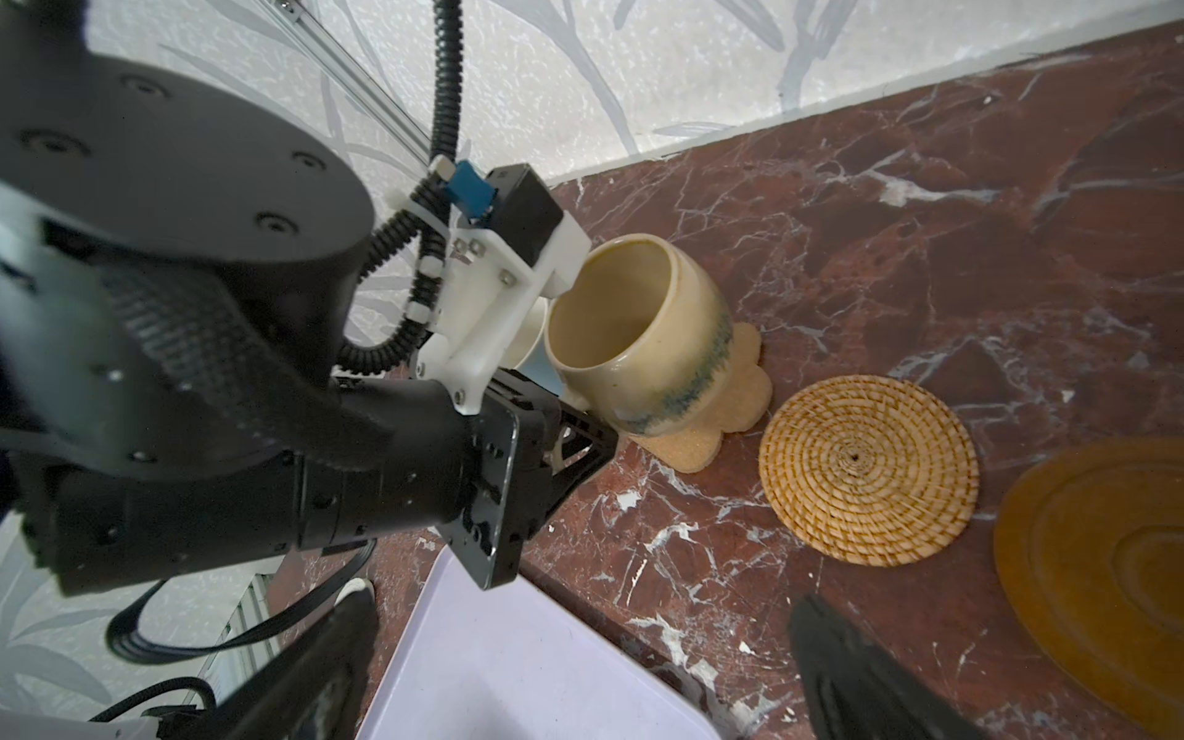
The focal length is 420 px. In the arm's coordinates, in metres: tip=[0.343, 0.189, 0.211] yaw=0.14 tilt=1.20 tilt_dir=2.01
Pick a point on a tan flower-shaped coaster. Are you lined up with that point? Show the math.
Tan flower-shaped coaster: pixel (744, 391)
Going straight down, the gripper lands at: (792, 660)
Offset right in the image ≈ 0.015 m (measured parallel to the ground, though from here the point appears left of the landing spot)
Offset up in the image ≈ 0.153 m
Image right, in the arm's axes = (cos(yaw), sin(yaw)) = (cos(0.14), sin(0.14)) = (0.990, 0.140)
Image up, in the arm's axes = (-sin(yaw), cos(yaw)) = (-0.140, 0.990)
Move = offset right × image right + offset up × image up = 0.015 × (0.990, 0.140) + 0.153 × (-0.140, 0.990) = (-0.007, 0.154) m
Target = tip + move = (0.343, 0.189) + (-0.007, 0.154) = (0.336, 0.343) m
Length of the move = √((-0.007)² + 0.154²) = 0.154 m
Lined up (within 0.02 m)? 0.154 ≥ 0.02, so no
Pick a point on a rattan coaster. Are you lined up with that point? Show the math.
Rattan coaster: pixel (865, 467)
Going straight down, the gripper lands at: (792, 660)
Offset right in the image ≈ 0.067 m
Offset up in the image ≈ 0.086 m
Image right, in the arm's axes = (cos(yaw), sin(yaw)) = (cos(0.14), sin(0.14)) = (0.990, 0.140)
Image up, in the arm's axes = (-sin(yaw), cos(yaw)) = (-0.140, 0.990)
Move = offset right × image right + offset up × image up = 0.067 × (0.990, 0.140) + 0.086 × (-0.140, 0.990) = (0.054, 0.095) m
Target = tip + move = (0.343, 0.189) + (0.054, 0.095) = (0.397, 0.284) m
Length of the move = √(0.054² + 0.095²) = 0.109 m
Lined up (within 0.02 m)? 0.109 ≥ 0.02, so no
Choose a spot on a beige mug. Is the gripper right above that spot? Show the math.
Beige mug: pixel (640, 340)
Going straight down, the gripper lands at: (792, 660)
Offset right in the image ≈ 0.000 m
Offset up in the image ≈ 0.111 m
Image right, in the arm's axes = (cos(yaw), sin(yaw)) = (cos(0.14), sin(0.14)) = (0.990, 0.140)
Image up, in the arm's axes = (-sin(yaw), cos(yaw)) = (-0.140, 0.990)
Move = offset right × image right + offset up × image up = 0.000 × (0.990, 0.140) + 0.111 × (-0.140, 0.990) = (-0.016, 0.110) m
Target = tip + move = (0.343, 0.189) + (-0.016, 0.110) = (0.327, 0.299) m
Length of the move = √((-0.016)² + 0.110²) = 0.111 m
Lined up (within 0.02 m)? 0.111 ≥ 0.02, so no
